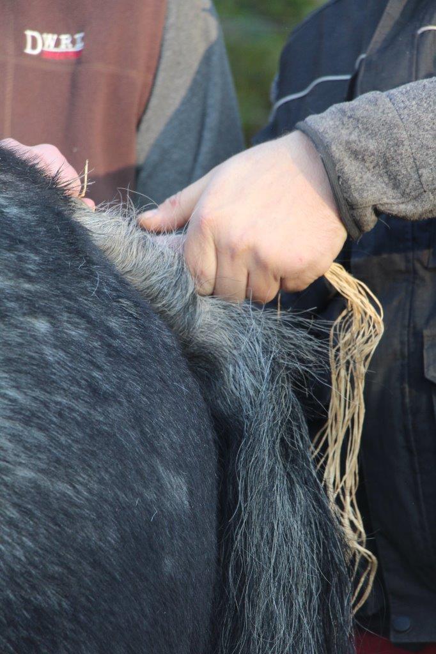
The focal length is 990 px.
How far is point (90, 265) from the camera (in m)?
0.66
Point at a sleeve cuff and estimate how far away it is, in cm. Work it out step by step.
Pixel: (332, 180)
Endpoints: (303, 121), (358, 239)
Size in pixels = sqrt((358 - 303)**2 + (239 - 121)**2) = 130 px
True size ~ 9.5 cm
Depth = focal length * true size / size in pixels = 990 * 9.5 / 130 = 72.3 cm
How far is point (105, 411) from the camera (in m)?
0.62
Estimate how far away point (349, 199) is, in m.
0.72
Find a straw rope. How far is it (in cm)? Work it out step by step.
Pixel: (350, 415)
Endpoints: (350, 274), (355, 608)
Size in pixels = sqrt((355 - 350)**2 + (608 - 274)**2) = 334 px
True size ~ 26.6 cm
Depth = focal length * true size / size in pixels = 990 * 26.6 / 334 = 78.8 cm
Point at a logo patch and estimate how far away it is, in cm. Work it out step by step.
Pixel: (54, 45)
Endpoints: (25, 43), (84, 46)
Size in pixels = sqrt((84 - 25)**2 + (46 - 43)**2) = 59 px
True size ~ 6.1 cm
Depth = focal length * true size / size in pixels = 990 * 6.1 / 59 = 102.4 cm
